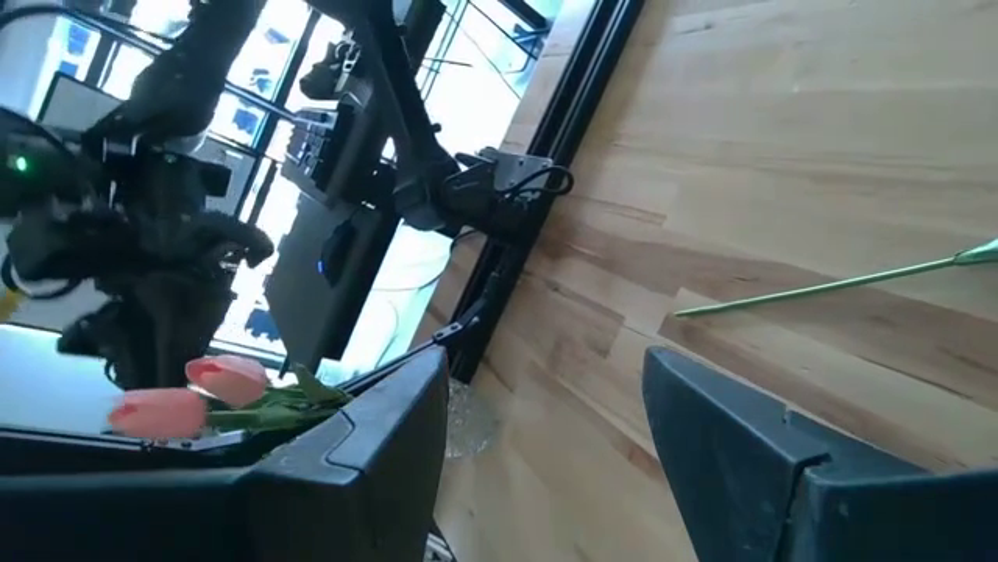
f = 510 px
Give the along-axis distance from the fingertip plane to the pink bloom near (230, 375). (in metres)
0.175m
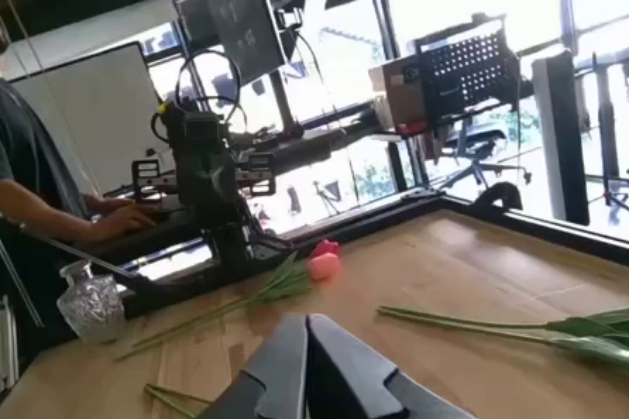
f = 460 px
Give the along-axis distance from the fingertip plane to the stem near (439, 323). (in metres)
0.309m
